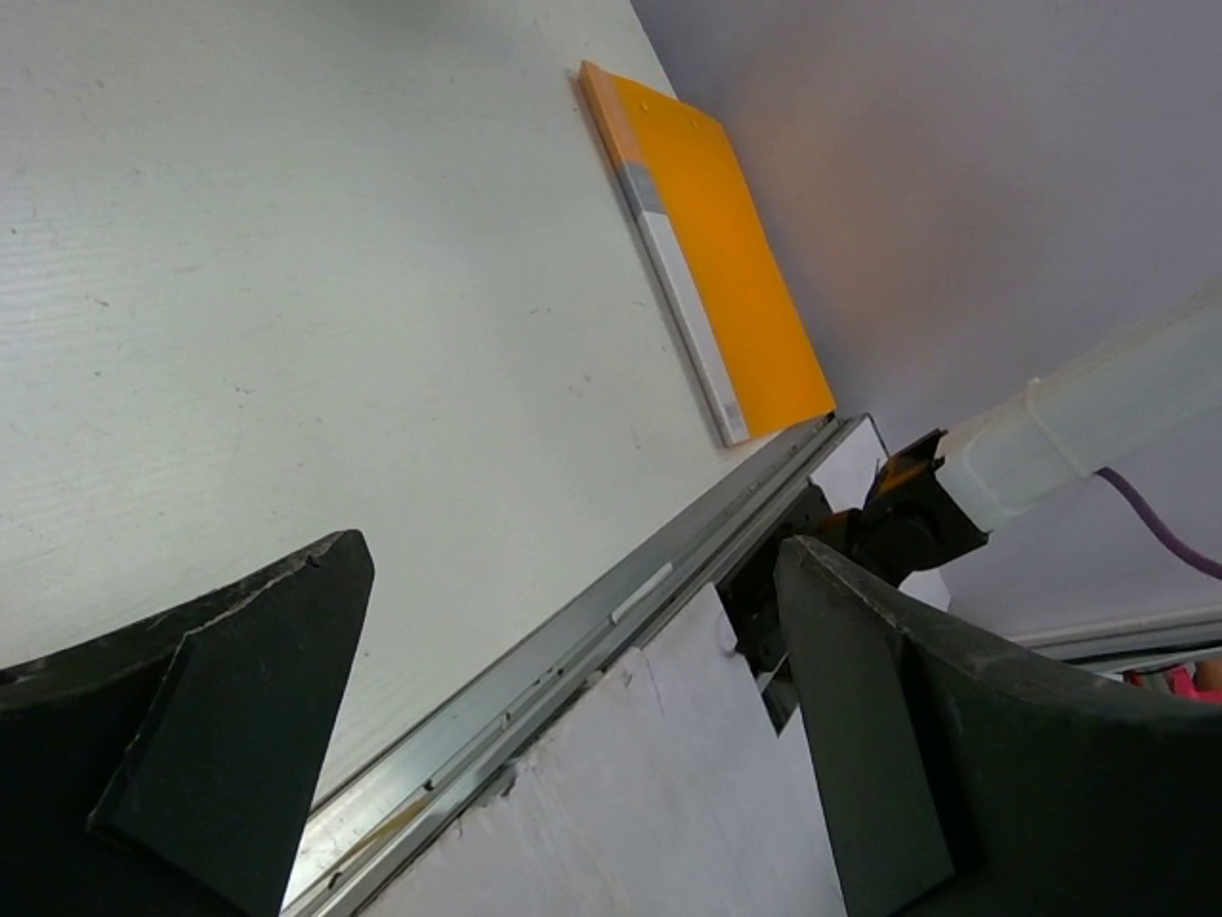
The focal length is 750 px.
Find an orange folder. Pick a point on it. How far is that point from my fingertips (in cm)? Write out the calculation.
Where the fingertips would meet: pixel (569, 550), depth ≈ 14.9 cm
Orange folder: pixel (716, 230), depth ≈ 66.3 cm
Ahead = object depth − fingertip depth = 66.3 − 14.9 = 51.4 cm
Right of the fingertips ≈ 11.2 cm
Down from the fingertips ≈ -22.5 cm
Distance = √(ahead² + right² + down²) = √(51.4² + 11.2² + (-22.5)²) = 57.2 cm
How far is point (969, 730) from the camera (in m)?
0.071
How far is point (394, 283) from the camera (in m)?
0.381
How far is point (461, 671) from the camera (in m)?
0.338
